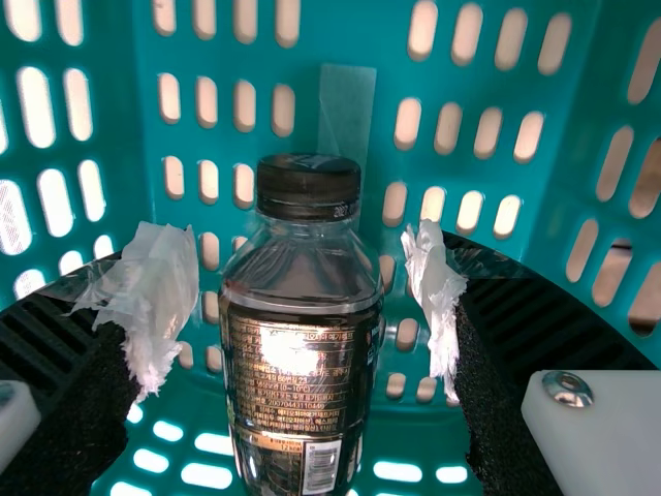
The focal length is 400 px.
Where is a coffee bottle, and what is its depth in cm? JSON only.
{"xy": [301, 383], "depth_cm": 15.2}
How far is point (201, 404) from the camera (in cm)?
24.3
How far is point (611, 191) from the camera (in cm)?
15.2
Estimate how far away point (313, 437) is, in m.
0.163
